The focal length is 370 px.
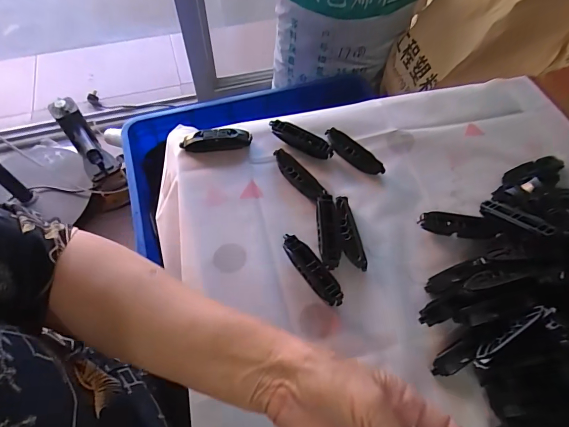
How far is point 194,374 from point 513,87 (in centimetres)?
50.9

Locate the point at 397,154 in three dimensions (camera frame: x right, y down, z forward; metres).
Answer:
(0.132, -0.069, 0.437)

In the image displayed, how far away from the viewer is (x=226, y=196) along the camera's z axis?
0.406 meters

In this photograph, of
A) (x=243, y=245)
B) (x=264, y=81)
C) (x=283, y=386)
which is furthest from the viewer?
(x=264, y=81)

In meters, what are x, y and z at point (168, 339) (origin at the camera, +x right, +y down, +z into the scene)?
(-0.082, 0.089, 0.265)

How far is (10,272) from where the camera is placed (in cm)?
24.9

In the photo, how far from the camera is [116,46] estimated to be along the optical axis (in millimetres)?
1413

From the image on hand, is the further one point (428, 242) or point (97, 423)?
point (428, 242)

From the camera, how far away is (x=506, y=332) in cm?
31.1

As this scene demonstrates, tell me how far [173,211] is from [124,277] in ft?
0.543

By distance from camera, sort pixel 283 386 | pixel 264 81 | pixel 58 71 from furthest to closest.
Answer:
pixel 58 71 > pixel 264 81 > pixel 283 386

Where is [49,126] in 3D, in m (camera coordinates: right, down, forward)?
(-0.724, -0.267, 1.147)

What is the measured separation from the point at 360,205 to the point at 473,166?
0.474ft

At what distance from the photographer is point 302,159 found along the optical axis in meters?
0.430

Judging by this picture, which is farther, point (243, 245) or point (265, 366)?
point (243, 245)

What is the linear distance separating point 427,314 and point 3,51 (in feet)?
5.991

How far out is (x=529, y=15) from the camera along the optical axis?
580 millimetres

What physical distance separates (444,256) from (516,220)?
0.075 meters

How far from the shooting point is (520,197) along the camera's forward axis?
1.241 feet

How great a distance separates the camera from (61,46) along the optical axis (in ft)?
5.062

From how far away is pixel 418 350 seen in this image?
12.98 inches

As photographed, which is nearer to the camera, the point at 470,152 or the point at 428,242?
the point at 428,242

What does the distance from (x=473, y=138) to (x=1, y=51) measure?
1.766 m
